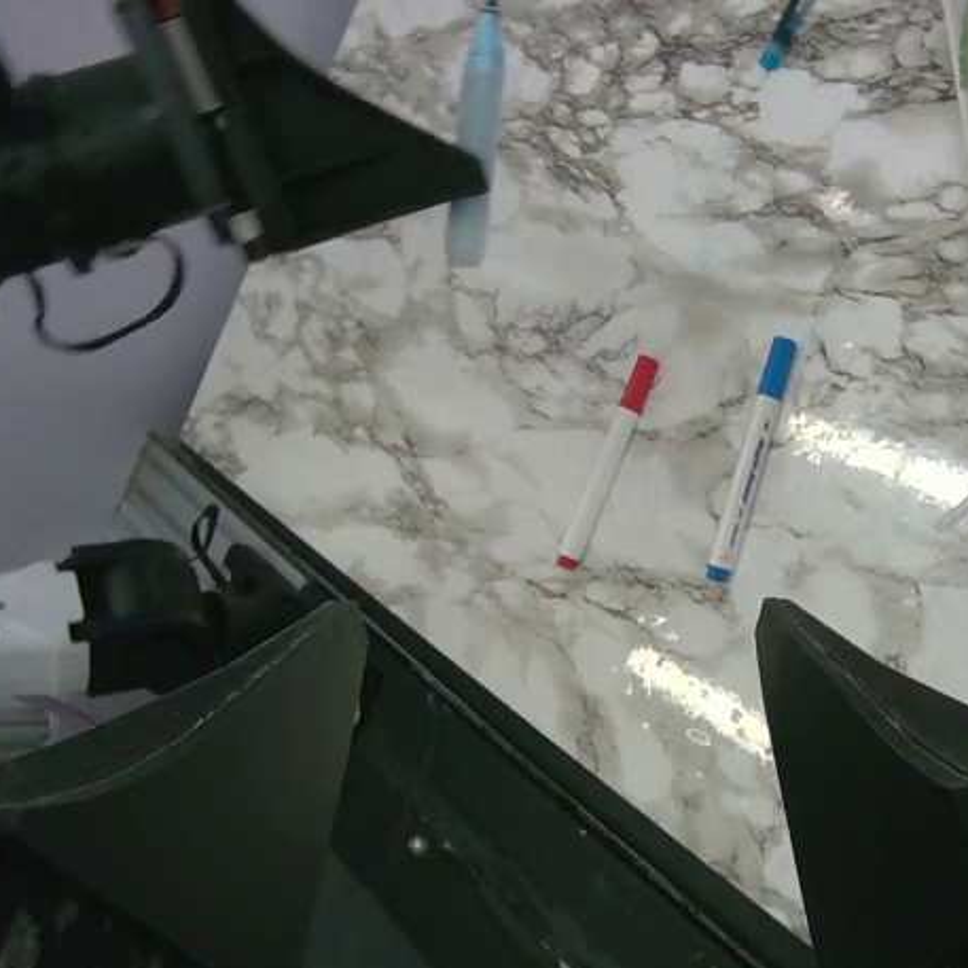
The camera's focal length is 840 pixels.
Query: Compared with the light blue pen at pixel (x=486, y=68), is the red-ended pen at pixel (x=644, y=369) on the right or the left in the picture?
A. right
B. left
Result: A. right
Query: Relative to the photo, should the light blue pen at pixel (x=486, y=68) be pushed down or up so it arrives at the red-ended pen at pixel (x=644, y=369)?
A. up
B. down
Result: B. down
